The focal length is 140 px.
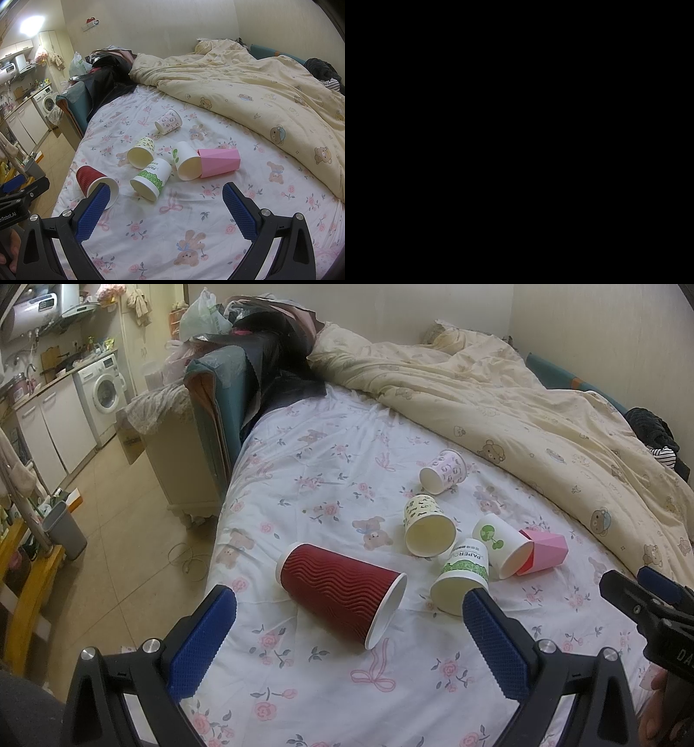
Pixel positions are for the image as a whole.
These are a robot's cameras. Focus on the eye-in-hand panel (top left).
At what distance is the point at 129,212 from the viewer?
26.9 centimetres

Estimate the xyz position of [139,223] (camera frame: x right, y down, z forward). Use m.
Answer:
(-0.068, 0.175, 0.246)

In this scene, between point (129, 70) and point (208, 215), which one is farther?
point (129, 70)

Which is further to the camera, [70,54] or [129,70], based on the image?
[70,54]

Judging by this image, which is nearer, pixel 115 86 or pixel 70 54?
pixel 115 86

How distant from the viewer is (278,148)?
311 mm

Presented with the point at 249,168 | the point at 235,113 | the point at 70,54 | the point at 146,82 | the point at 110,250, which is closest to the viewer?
the point at 110,250

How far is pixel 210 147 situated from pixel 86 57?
1539 mm

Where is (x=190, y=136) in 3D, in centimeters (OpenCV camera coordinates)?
(5.7, -1.3, 44.0)

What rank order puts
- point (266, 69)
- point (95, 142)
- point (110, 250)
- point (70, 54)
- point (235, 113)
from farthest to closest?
point (70, 54), point (266, 69), point (95, 142), point (235, 113), point (110, 250)

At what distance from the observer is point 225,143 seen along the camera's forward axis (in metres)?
0.37

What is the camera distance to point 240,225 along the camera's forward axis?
0.247 ft

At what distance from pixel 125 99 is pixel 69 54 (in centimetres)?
312.5

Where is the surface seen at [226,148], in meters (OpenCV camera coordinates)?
(0.150, 0.022, 0.361)

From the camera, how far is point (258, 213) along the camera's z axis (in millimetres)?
66

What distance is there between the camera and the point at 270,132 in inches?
12.35

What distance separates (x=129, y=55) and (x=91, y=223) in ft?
4.47

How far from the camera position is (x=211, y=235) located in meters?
0.21

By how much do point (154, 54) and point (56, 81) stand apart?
90.79 inches

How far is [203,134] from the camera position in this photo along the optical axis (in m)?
0.43

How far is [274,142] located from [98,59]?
130.5cm

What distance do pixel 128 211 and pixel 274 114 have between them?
46.3 cm

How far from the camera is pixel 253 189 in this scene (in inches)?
10.15
